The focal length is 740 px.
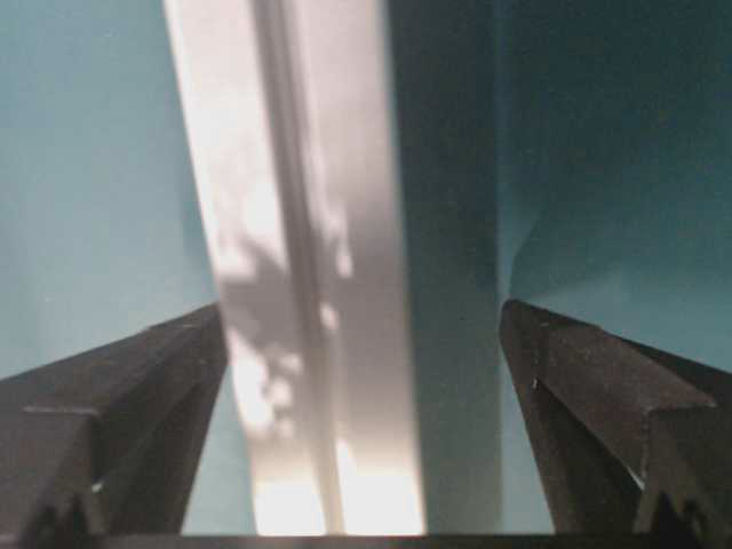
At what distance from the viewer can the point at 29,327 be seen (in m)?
0.18

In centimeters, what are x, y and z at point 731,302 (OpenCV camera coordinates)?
(8.6, 0.4, 17.3)

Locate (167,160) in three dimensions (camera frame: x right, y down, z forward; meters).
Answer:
(-0.043, -0.028, 0.166)

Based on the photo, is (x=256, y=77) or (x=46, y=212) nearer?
(x=256, y=77)

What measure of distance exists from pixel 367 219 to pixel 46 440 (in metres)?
0.05

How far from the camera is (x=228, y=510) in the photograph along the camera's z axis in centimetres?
20.6

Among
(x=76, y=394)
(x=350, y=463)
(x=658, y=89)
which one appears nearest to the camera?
(x=76, y=394)

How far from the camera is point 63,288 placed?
0.18m

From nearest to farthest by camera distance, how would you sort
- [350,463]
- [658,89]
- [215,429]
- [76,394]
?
[76,394], [350,463], [658,89], [215,429]

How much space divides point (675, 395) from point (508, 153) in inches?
3.05

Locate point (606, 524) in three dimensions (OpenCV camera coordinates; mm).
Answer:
(40, 39, 120)

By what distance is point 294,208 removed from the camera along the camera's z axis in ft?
0.35

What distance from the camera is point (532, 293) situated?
0.572ft

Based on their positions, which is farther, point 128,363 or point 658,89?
point 658,89

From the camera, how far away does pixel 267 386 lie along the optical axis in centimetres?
11.6

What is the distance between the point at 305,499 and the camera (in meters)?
0.12

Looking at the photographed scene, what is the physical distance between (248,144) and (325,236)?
0.02 m

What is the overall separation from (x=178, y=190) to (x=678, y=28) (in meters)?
0.11

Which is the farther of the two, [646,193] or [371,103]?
[646,193]

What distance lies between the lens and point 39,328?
0.18m

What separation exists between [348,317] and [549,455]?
0.171 ft

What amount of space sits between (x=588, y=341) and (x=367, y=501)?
4.6 cm

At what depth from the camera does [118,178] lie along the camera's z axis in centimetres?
16.8
